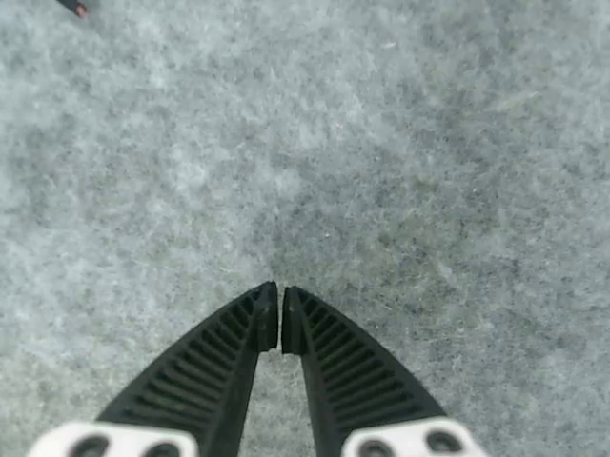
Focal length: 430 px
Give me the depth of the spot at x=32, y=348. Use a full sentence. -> The depth of the spot at x=32, y=348 is 13.1 cm.
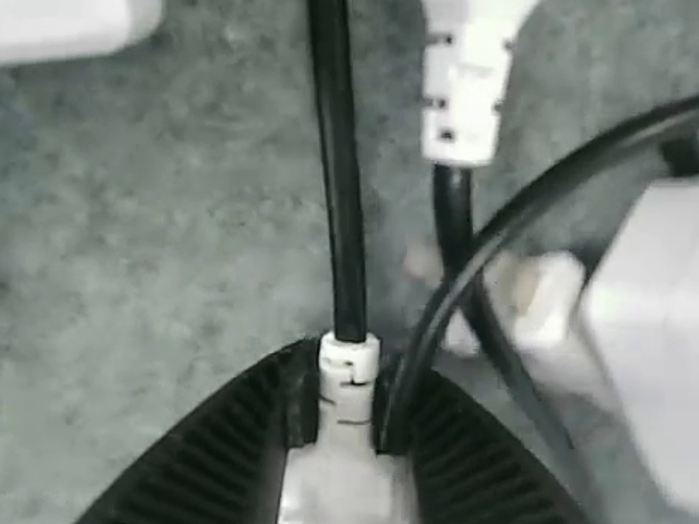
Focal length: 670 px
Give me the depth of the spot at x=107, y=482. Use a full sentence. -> The depth of the spot at x=107, y=482 is 13.9 cm.
